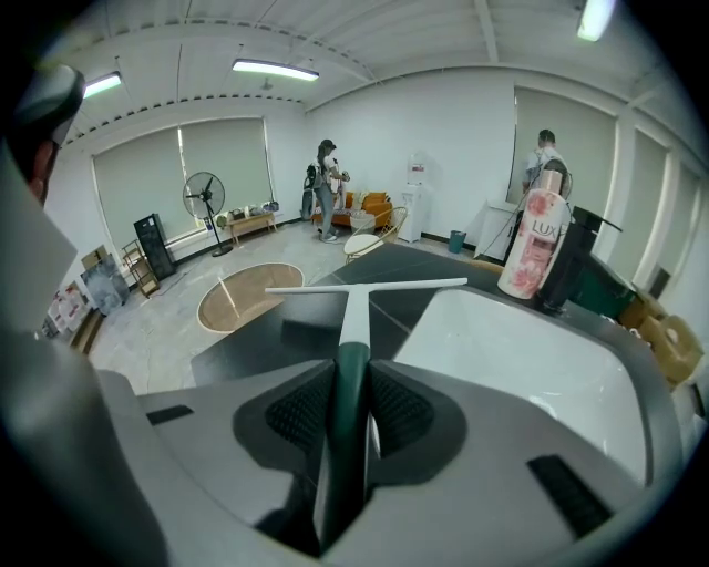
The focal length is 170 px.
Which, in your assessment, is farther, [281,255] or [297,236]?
[297,236]

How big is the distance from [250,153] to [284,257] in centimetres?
264.9

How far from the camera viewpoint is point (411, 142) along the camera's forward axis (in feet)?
6.98

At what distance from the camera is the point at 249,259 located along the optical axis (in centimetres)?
221.8

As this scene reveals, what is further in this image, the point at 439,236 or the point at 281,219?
the point at 281,219

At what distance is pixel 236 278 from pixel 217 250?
2.43m

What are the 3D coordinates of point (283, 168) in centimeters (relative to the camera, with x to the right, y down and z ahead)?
(-165.4, -254.6, 318.6)

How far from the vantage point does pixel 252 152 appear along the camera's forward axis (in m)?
2.63

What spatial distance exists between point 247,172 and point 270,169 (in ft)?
1.66

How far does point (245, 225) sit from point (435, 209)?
3424 millimetres

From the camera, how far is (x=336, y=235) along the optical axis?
278.6 cm

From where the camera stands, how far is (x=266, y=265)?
1077 mm

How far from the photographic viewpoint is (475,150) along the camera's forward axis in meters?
1.63

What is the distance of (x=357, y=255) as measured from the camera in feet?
3.75

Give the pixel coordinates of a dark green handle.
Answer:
(348,382)

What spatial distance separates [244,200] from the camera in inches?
115.99

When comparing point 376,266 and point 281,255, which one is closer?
point 376,266

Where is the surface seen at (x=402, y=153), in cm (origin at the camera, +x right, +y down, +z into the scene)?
(76.7, -211.4, 231.1)
